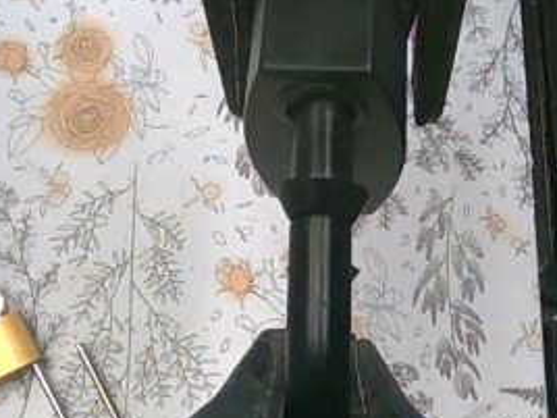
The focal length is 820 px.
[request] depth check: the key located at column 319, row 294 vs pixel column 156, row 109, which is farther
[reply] pixel column 156, row 109
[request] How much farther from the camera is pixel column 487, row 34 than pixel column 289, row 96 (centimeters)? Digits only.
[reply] 34.2
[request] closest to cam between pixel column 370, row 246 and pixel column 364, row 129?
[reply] pixel column 364, row 129
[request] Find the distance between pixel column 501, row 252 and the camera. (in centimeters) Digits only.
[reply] 40.8
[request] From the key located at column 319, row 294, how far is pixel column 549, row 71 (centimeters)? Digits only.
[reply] 38.1
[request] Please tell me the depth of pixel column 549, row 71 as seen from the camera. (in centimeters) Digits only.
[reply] 45.3
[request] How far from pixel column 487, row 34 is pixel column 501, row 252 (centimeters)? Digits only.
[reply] 13.1
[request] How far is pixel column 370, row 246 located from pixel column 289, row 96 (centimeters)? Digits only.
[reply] 29.5
